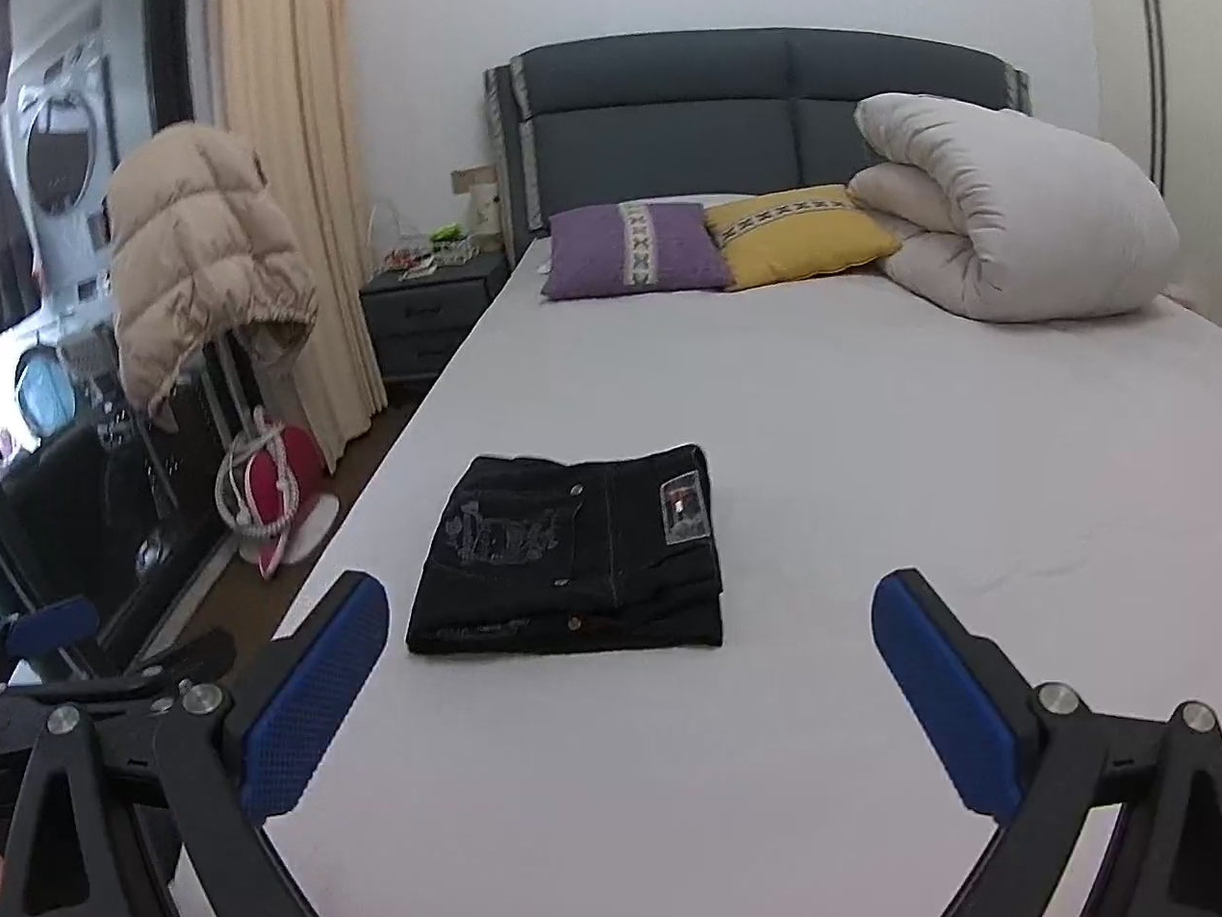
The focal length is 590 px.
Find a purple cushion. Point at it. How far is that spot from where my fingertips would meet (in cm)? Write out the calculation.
Where the fingertips would meet: at (630, 557), depth ≈ 12.9 cm
Purple cushion: at (628, 247), depth ≈ 133.3 cm
Ahead = object depth - fingertip depth = 133.3 - 12.9 = 120.4 cm
Right of the fingertips ≈ 0.5 cm
Down from the fingertips ≈ -37.7 cm
Distance = √(ahead² + right² + down²) = √(120.4² + 0.5² + (-37.7)²) = 126.2 cm
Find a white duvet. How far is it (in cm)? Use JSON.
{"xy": [1061, 226], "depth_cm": 84.5}
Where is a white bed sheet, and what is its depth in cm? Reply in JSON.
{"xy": [816, 847], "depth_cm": 25.9}
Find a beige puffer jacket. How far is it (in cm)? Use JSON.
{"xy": [206, 256], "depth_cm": 103.4}
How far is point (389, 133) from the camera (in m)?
1.962
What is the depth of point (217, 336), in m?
1.215
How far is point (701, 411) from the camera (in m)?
0.779
